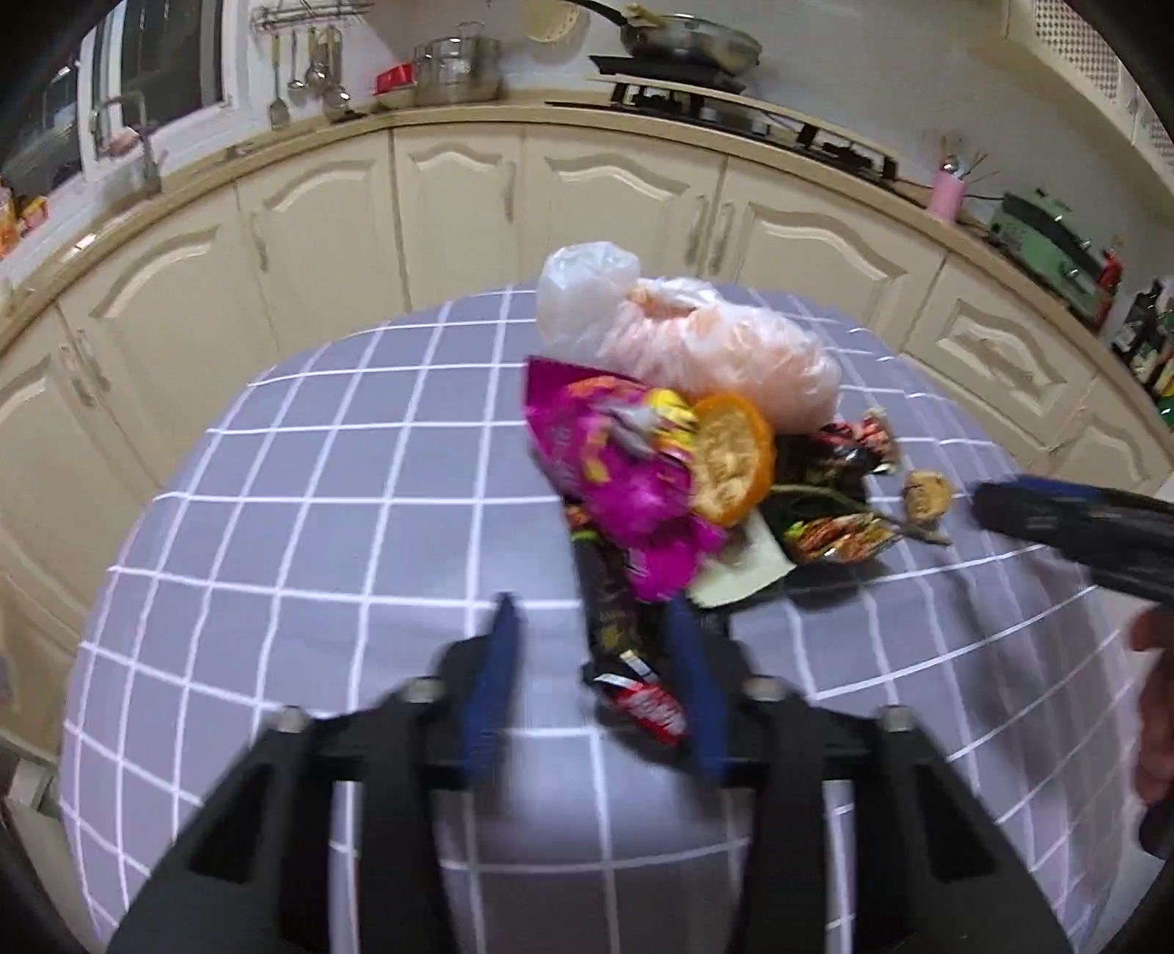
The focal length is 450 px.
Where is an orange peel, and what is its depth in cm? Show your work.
Pixel: (735, 458)
Edges: (730, 528), (734, 395)
Span in the image = sqrt((734 - 730)^2 + (528 - 395)^2) = 133 px
Physical span: about 3.9 cm
Distance = focal length * physical span / span in the image = 450 * 3.9 / 133 = 13.2 cm
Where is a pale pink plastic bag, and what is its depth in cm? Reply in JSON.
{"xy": [681, 346], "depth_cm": 13.9}
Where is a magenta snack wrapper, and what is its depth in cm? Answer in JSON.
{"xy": [617, 468], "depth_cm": 12.7}
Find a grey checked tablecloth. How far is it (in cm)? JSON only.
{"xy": [293, 514], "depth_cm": 14.2}
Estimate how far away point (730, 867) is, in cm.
8.5
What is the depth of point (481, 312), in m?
0.233
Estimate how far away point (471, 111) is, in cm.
68.1
